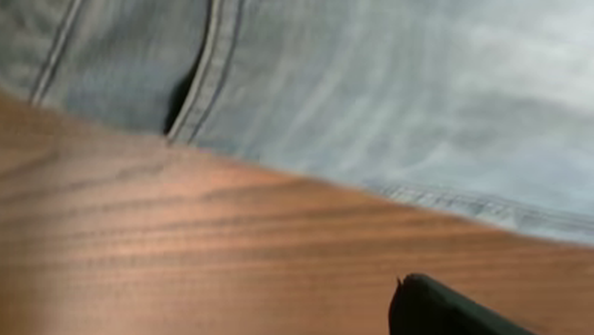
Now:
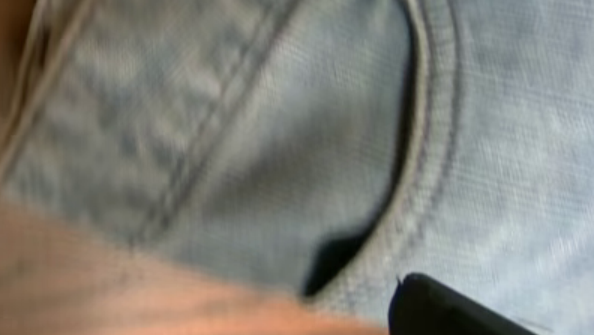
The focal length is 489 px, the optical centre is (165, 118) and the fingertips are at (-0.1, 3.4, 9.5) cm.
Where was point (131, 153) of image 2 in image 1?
[22, 26]
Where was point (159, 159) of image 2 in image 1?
[43, 29]
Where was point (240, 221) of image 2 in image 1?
[105, 70]
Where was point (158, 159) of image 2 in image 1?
[42, 29]
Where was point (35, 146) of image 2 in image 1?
out of view
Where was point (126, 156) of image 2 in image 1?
[19, 28]
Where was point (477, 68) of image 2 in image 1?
out of view
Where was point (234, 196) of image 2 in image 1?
[98, 51]
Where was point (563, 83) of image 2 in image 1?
out of view
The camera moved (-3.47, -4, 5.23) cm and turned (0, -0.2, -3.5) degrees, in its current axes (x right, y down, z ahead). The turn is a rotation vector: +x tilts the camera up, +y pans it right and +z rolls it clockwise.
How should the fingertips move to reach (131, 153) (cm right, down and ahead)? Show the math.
Match in image 1: (22, 26)
Lens distortion: small
Without the rotation = (22, 26) rotated by (0, 0.2, 3.5) degrees = (30, 18)
Disparity in y = 18 - 153 = -135 px
Pixels from centre = 18 - 118 = -100 px
Depth = (focal length * move down - pixels from centre * move ahead) / disparity = (489 * (-4) - (-100) * 5.23) / (-135) = (-1956 - (-523)) / (-135) = -1433 / (-135) = 10.6 cm
Right of the camera = (x - centre x) * depth / focal length = (131 - 165) * 10.6 / 489 = -0.7 cm
Down from the camera = (y - centre y) * depth / focal length = (153 - 118) * 10.6 / 489 = 0.8 cm
From the fingertips = (right, down, depth) - fingertips = (-0.7, 0.8, 10.6) - (-0.1, 3.4, 9.5) = (-0.6, -2.6, 1.1) cm
Between the fingers? no
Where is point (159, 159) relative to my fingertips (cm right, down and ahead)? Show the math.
Match in image 1: (43, 29)
Lens distortion: small
Without the rotation = (43, 29) rotated by (0, 0.2, 3.5) degrees = (50, 22)
Disparity in y = 22 - 159 = -137 px
Pixels from centre = 22 - 118 = -96 px
Depth = (focal length * move down - pixels from centre * move ahead) / disparity = (489 * (-4) - (-96) * 5.23) / (-137) = (-1956 - (-502.08)) / (-137) = -1453.92 / (-137) = 10.6 cm
Right of the camera = (x - centre x) * depth / focal length = (159 - 165) * 10.6 / 489 = -0.1 cm
Down from the camera = (y - centre y) * depth / focal length = (159 - 118) * 10.6 / 489 = 0.9 cm
From the fingertips = (right, down, depth) - fingertips = (-0.1, 0.9, 10.6) - (-0.1, 3.4, 9.5) = (0.0, -2.5, 1.1) cm
Between the fingers? no
